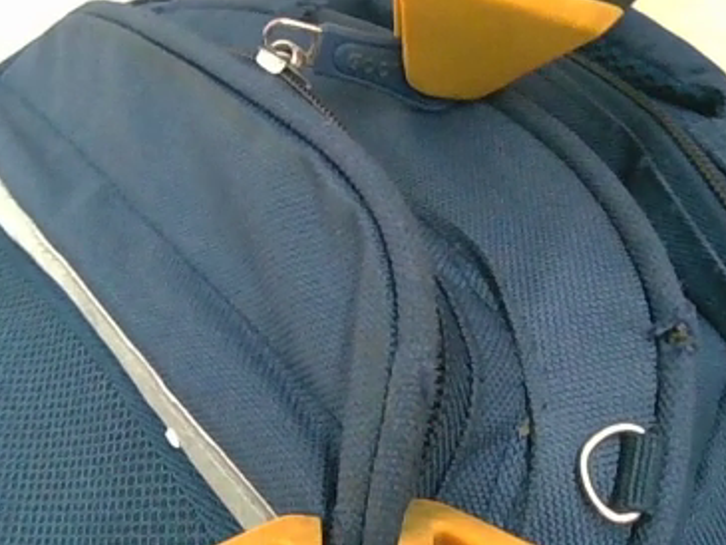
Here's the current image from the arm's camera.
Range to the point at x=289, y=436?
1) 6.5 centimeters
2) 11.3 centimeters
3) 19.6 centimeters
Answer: 2
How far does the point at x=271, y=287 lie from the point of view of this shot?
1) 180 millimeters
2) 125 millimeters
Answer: 2
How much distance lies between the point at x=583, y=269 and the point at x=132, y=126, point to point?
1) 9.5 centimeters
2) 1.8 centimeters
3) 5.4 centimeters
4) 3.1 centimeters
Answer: 1
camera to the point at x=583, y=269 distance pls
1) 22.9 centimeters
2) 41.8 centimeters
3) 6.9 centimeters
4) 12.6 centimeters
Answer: 4
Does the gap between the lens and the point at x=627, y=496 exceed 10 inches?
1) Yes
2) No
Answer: 2
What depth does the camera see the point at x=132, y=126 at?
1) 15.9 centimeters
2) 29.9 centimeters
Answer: 1
